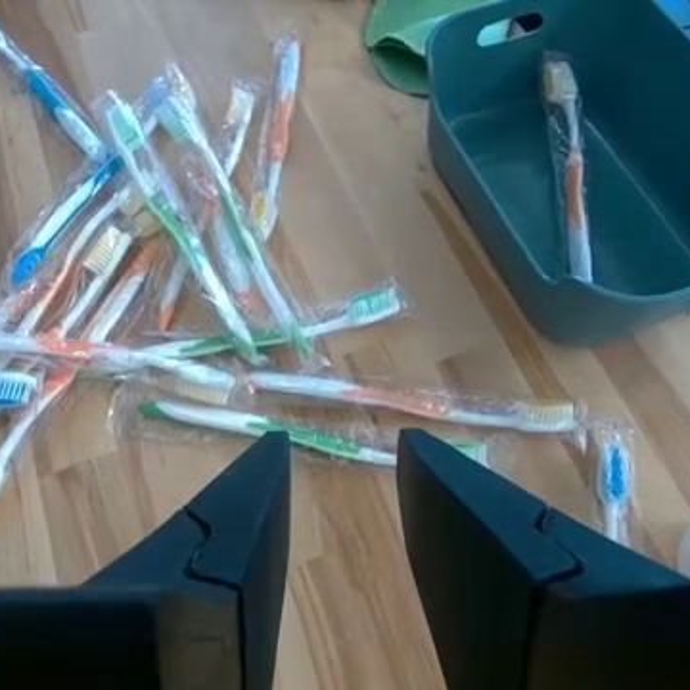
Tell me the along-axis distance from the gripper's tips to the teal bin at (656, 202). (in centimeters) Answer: 29.3
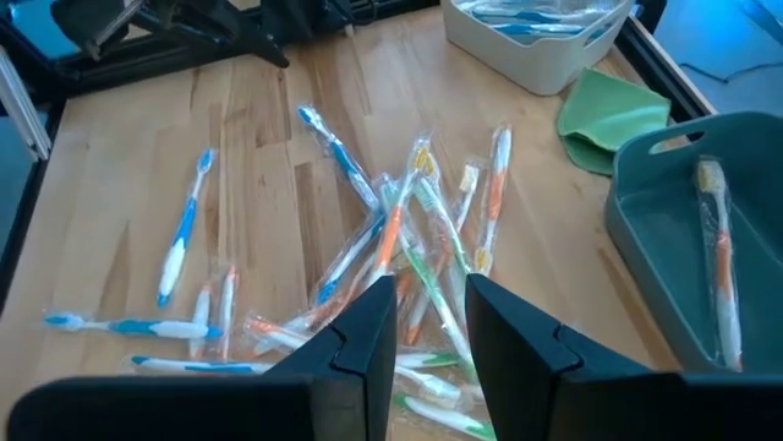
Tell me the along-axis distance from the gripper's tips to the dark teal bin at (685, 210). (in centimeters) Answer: 24.2
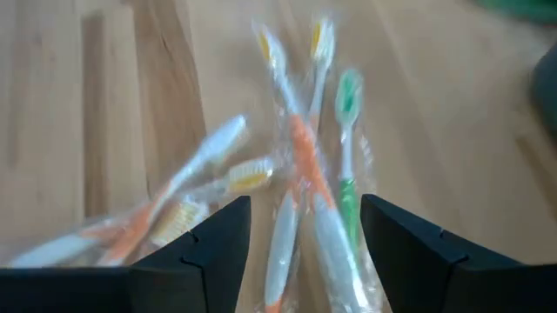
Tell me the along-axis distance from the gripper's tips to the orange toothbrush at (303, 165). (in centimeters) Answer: 5.4
